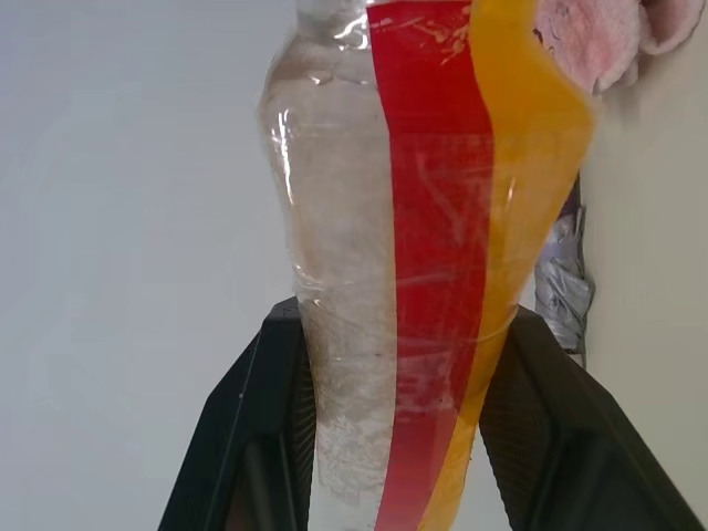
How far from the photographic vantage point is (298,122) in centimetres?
6.2

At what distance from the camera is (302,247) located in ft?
0.220

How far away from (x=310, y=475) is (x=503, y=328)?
0.140 ft

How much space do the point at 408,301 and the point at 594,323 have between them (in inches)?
17.08

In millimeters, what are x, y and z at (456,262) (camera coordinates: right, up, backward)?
(15, 0, -62)

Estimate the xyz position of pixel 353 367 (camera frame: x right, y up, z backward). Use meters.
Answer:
(0.000, -0.017, -0.073)

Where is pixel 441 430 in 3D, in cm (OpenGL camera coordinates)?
(1.6, -3.0, -7.9)

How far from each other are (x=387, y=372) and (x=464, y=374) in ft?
0.041

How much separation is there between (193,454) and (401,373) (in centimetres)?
3.3

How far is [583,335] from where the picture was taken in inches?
17.43

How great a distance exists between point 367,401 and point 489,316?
0.086ft

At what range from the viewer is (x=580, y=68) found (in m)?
0.361

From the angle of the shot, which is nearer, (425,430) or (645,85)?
(425,430)

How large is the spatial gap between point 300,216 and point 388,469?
55 mm

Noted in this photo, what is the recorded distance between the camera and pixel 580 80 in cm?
36.2

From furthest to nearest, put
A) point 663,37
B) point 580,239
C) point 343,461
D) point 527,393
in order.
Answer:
point 580,239
point 663,37
point 343,461
point 527,393

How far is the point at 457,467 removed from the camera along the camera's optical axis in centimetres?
8.9

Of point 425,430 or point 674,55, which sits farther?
point 674,55

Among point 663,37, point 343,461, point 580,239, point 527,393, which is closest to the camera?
point 527,393

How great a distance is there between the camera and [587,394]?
0.063 metres

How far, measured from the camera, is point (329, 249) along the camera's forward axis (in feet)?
0.213

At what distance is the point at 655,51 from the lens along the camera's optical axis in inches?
12.50

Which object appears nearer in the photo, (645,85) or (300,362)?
(300,362)
